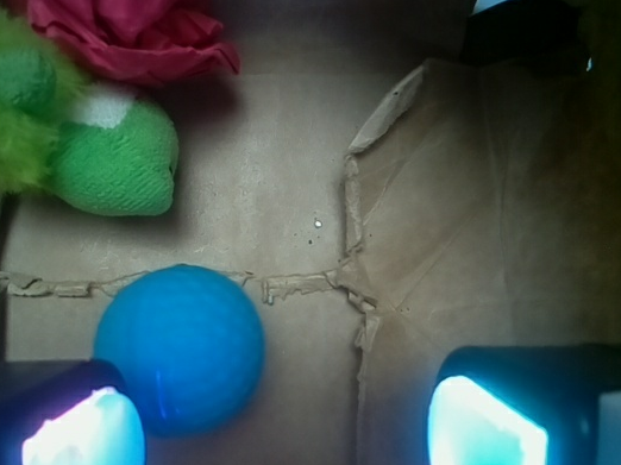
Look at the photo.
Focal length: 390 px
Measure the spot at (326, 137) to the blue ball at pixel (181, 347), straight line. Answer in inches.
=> 3.0in
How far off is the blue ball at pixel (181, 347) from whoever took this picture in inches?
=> 3.2in
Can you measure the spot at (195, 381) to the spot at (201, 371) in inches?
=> 0.1in
